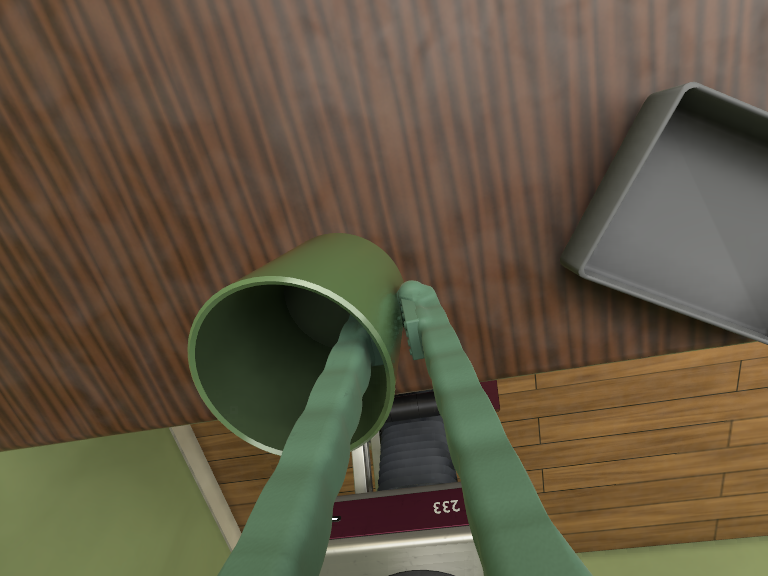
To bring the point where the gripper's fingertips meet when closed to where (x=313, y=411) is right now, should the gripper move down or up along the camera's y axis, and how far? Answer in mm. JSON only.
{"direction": "down", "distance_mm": 24}

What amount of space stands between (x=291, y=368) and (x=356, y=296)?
0.088 m

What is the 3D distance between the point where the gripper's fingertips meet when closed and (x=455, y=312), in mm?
181

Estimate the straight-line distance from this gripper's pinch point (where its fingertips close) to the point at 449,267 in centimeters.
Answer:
16.6

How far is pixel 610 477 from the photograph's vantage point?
1.516 metres

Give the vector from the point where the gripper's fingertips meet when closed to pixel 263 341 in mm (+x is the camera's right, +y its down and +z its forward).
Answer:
(-71, 18, 11)

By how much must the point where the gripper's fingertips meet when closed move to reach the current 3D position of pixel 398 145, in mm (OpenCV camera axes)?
(6, -132, 120)

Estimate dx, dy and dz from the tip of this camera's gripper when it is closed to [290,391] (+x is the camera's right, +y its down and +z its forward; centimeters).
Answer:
(-5.4, 4.3, 0.4)

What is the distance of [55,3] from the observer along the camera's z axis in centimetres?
27.0

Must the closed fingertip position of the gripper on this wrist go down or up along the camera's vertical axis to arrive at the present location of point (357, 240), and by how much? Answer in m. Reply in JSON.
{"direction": "up", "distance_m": 0.036}

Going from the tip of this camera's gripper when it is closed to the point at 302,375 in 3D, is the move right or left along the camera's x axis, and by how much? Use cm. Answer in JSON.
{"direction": "left", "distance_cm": 5.1}

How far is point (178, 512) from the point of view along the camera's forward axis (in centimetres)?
139.0

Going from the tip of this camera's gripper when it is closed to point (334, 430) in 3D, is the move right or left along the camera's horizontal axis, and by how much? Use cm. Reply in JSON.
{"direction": "left", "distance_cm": 1.9}

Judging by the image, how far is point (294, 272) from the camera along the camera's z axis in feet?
0.401

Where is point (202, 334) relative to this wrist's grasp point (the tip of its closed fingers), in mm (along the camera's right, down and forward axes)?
(-77, 8, -39)

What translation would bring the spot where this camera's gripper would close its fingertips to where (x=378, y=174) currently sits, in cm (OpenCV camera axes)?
(-1.1, -11.0, 12.9)

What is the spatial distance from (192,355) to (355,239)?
3.73 inches

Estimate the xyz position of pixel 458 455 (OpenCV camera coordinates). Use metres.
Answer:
(0.016, 0.036, 0.075)

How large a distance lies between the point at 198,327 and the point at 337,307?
9.1cm

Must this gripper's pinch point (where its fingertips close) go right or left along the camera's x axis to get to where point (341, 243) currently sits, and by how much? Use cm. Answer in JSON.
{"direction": "left", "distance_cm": 2.8}
